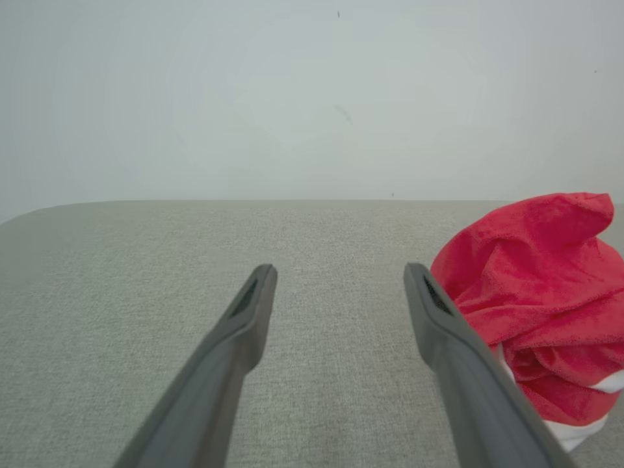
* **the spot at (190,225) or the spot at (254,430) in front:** The spot at (254,430).
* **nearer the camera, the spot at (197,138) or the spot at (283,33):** The spot at (283,33).
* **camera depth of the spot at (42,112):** 581 mm.
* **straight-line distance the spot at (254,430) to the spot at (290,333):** 64 mm.
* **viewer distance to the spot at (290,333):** 224 mm.
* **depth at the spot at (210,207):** 406 mm.
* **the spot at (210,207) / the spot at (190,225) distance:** 52 mm.
